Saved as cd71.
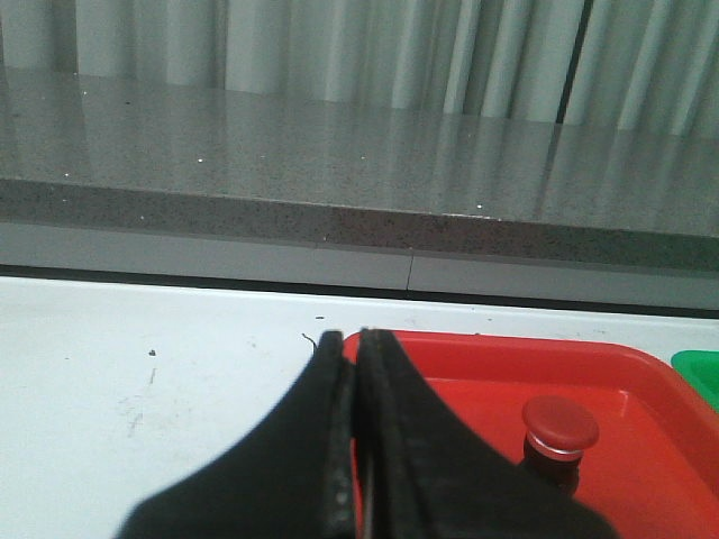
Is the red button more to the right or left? right
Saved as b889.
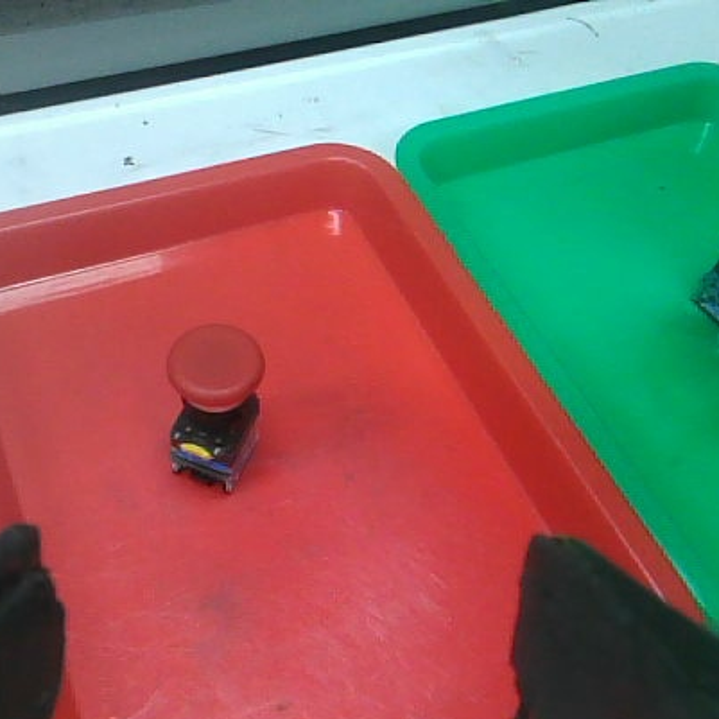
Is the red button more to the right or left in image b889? left
